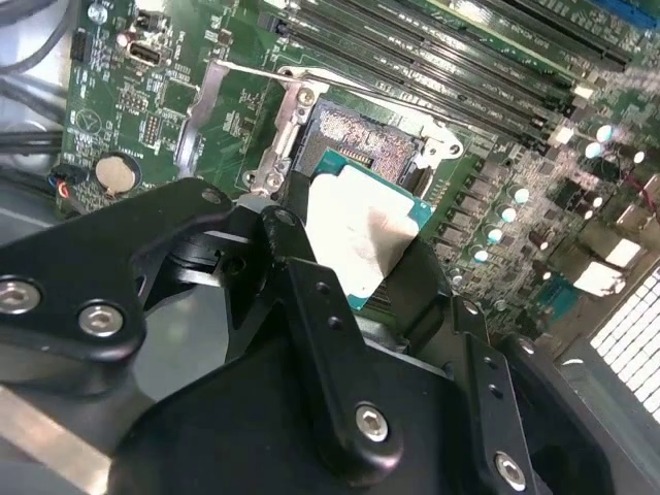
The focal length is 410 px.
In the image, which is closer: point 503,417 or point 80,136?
point 503,417

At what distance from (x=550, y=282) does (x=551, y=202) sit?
0.056 meters

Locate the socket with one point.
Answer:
[362,132]

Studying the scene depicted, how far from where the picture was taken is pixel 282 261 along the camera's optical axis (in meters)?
0.091

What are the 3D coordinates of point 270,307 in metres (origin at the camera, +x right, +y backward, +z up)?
(-0.013, -0.091, -0.014)

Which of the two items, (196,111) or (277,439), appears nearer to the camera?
(277,439)

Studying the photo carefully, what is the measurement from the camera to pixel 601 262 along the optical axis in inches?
8.84

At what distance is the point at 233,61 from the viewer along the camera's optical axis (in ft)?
0.641

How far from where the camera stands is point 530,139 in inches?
8.27

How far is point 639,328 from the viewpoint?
0.211 metres

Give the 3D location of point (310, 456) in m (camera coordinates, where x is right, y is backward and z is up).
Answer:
(-0.003, -0.061, -0.032)

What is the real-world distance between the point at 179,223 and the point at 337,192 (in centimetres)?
6.3

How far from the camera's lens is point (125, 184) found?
0.216 m

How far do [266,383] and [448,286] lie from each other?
0.253ft

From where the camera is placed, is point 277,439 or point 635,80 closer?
point 277,439

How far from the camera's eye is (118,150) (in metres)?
0.214

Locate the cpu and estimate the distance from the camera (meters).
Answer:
(362,233), 0.147 meters

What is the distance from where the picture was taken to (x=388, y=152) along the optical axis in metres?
0.215
